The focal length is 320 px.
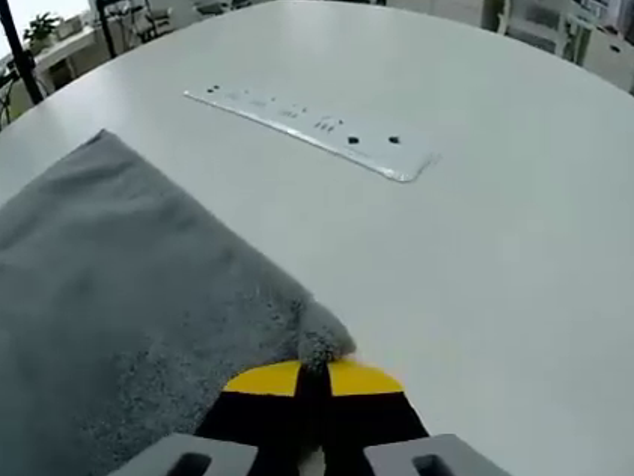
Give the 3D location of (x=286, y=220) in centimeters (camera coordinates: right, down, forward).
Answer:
(-1.8, -1.1, 19.6)

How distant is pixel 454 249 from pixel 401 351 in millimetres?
71

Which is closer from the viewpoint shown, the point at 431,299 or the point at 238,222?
the point at 431,299

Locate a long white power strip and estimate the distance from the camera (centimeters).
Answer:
[310, 127], 26.3 centimeters

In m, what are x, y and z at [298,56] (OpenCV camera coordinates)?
(-0.023, -0.249, 0.388)

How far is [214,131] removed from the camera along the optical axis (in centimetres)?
27.1

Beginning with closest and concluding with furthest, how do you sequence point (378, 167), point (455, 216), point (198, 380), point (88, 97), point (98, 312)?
point (198, 380) → point (98, 312) → point (455, 216) → point (378, 167) → point (88, 97)

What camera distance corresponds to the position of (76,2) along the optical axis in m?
2.307

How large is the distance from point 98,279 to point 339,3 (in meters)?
0.853

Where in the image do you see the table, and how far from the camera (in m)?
[527, 213], 0.189 m

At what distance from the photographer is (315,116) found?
275mm

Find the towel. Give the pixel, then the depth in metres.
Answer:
(107, 320), 0.145 metres

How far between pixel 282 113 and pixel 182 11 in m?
3.403

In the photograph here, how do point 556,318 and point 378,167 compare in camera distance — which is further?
point 378,167

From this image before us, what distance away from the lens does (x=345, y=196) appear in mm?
206

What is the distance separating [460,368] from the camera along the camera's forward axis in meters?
0.132

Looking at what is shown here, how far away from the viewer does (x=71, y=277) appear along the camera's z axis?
162 millimetres

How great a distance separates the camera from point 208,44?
48.6 centimetres

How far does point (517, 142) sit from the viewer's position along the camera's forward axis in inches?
9.57

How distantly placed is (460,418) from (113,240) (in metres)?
0.225
